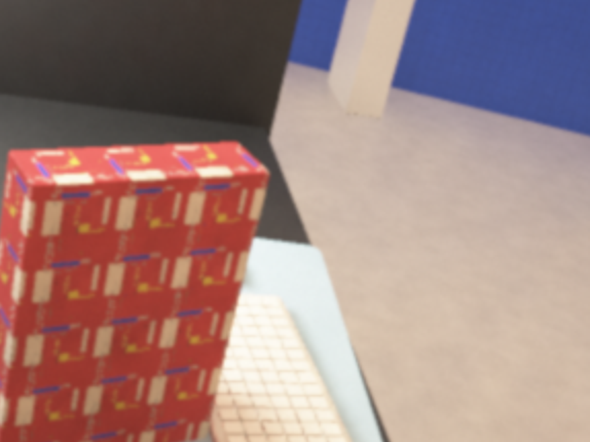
Q1. How far is the box at (114, 299) from me, looking through this camera? (Unit: centimetres) Round it.
A1. It's 83 cm away.

Q2. How far is point (420, 295) from me, looking through this camera? (Unit: centimetres) Round it.
A2. It's 296 cm away.

Q3. How far is point (469, 313) from me, looking through this camera? (Unit: centimetres) Round it.
A3. It's 293 cm away.

Q4. How far is point (218, 422) from me, looking through this camera? (Unit: centimetres) Round it.
A4. It's 97 cm away.

Q5. How far is point (288, 338) from me, looking through this camera? (Unit: centimetres) Round it.
A5. It's 112 cm away.

Q6. How far is point (325, 410) from me, looking through this camera? (Unit: centimetres) Round it.
A6. It's 102 cm away.

Q7. please estimate depth for point (136, 412)
(Unit: centimetres) Round it.
A7. Depth: 90 cm.

